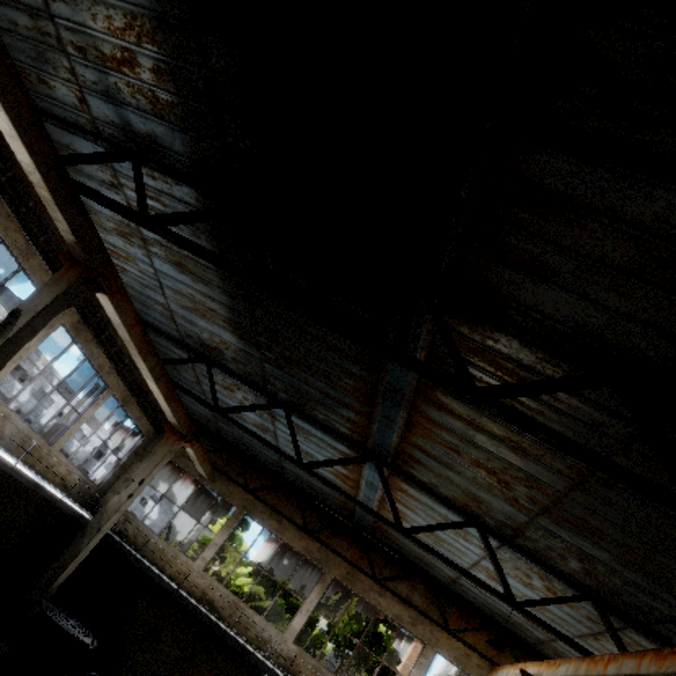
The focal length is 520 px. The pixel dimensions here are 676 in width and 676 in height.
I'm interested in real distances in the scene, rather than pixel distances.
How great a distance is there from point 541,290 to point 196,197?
6.15 m

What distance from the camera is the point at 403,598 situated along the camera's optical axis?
708 inches

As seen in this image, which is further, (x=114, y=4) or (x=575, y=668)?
(x=575, y=668)

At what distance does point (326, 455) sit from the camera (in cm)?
1582

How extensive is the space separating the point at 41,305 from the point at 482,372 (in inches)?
316

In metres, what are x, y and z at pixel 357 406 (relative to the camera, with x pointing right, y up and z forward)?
(0.42, -1.65, 12.21)

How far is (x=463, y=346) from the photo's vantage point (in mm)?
8500

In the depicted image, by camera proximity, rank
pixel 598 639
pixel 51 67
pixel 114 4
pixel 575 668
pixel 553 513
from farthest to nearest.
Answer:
pixel 598 639 > pixel 575 668 > pixel 553 513 > pixel 51 67 > pixel 114 4

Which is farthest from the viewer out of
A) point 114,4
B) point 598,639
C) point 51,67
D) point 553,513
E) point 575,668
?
point 598,639

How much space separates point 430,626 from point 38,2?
1948 centimetres

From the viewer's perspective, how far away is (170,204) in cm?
1023

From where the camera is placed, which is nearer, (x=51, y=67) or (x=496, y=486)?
(x=51, y=67)

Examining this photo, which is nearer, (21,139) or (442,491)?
(21,139)

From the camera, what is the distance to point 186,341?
1529 cm

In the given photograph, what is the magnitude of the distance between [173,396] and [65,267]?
5.89 meters

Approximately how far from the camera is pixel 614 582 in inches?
434

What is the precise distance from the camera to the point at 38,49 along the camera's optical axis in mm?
8911

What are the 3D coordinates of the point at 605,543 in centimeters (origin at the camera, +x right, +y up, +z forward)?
(505, -396, 1018)

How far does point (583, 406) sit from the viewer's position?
788cm

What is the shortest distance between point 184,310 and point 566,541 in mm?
10453

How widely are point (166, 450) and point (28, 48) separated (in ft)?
37.0

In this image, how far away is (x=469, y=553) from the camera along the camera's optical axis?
48.4 ft

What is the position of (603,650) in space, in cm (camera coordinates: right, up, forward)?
(703, -840, 1402)
